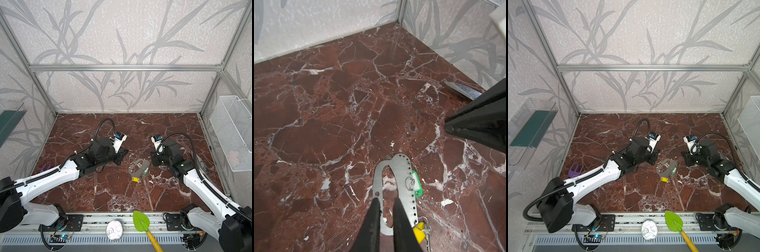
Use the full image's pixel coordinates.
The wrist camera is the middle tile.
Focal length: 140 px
**Question:** Ignoring left-right and up-down, how far ahead of the fingers along the approach axis is the green key located at (416,185)? A rough figure will do.
**Answer:** Around 147 mm.

**Question:** The green key located at (416,185) sideways from the fingers: how far? A rough figure will do.
**Answer:** Right by 64 mm.

